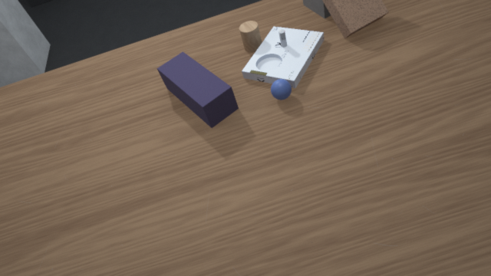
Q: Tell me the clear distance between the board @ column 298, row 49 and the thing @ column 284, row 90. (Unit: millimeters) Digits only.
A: 7
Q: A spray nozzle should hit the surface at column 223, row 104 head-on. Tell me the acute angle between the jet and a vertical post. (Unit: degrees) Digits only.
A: 90
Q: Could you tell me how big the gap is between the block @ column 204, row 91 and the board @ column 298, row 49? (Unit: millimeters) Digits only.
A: 46
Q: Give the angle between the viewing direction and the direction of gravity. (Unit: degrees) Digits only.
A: 42
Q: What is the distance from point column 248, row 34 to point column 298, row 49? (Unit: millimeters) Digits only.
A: 82
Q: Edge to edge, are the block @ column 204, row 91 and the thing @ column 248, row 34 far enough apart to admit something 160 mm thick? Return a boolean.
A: False
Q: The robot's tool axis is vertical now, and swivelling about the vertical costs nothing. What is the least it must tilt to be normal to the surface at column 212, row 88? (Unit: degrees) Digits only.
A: 0
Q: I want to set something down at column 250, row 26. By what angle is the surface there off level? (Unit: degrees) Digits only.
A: 1
